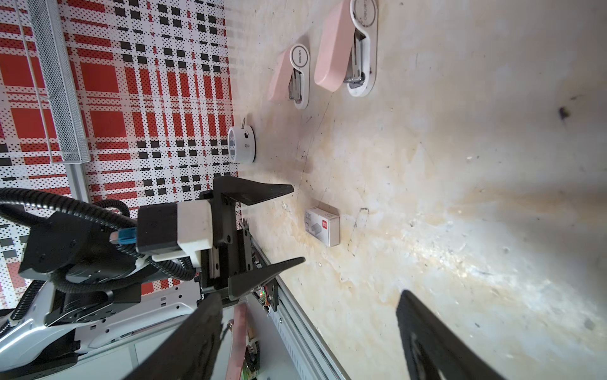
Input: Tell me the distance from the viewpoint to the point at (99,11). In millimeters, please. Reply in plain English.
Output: The point at (99,11) has a depth from the camera of 566 mm.
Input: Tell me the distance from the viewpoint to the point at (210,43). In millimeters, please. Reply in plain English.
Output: The point at (210,43) has a depth from the camera of 702 mm.
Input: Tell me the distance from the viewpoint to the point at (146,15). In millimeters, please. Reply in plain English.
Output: The point at (146,15) has a depth from the camera of 614 mm.
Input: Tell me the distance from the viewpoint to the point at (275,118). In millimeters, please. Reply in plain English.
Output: The point at (275,118) has a depth from the camera of 374 mm.
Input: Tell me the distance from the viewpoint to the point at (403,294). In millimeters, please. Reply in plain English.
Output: The point at (403,294) has a depth from the camera of 89 mm.
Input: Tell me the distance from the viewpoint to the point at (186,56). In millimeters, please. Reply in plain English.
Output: The point at (186,56) has a depth from the camera of 674 mm.
